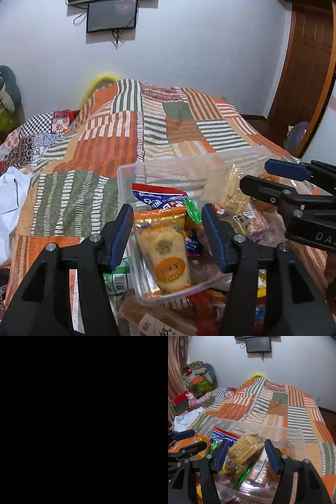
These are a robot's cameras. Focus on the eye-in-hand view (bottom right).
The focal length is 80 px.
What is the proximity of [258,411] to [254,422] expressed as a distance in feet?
0.342

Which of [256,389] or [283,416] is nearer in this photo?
[283,416]

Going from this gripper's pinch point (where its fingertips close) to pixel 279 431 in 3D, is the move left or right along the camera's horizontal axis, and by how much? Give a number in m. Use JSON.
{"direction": "right", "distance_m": 0.072}

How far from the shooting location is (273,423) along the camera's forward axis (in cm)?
35.0

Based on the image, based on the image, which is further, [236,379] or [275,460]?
[236,379]

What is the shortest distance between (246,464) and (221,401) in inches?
18.71

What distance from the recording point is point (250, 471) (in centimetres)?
14.6

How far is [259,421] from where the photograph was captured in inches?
14.29

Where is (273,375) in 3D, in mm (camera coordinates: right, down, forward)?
(385, -776, 1198)

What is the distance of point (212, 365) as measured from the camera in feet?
4.060

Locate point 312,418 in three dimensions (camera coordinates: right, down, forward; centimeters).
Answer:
(33.2, -0.9, 34.1)

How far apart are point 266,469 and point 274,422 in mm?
244

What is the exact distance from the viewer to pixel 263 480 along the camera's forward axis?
0.129 metres

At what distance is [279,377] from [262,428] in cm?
134.1

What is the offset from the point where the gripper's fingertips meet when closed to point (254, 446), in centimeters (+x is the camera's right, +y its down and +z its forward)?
(1.3, 0.6, 0.6)

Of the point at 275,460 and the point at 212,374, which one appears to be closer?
the point at 275,460

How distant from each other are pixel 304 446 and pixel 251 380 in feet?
2.311

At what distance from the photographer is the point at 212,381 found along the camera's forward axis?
135.1 centimetres

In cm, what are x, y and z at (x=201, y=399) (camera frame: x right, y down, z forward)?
(-67.1, -28.3, 90.4)

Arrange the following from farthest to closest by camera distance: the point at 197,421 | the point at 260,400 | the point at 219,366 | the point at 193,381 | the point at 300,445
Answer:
the point at 219,366
the point at 193,381
the point at 260,400
the point at 197,421
the point at 300,445

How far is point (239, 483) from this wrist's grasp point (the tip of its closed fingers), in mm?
98

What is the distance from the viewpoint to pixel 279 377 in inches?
47.18

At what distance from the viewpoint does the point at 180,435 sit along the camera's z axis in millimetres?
118

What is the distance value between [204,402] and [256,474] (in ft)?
3.266

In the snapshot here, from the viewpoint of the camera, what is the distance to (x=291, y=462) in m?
0.066

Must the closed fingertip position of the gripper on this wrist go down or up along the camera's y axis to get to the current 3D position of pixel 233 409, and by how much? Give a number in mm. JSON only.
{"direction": "up", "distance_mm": 93}

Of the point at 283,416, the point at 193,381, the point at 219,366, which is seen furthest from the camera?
the point at 219,366
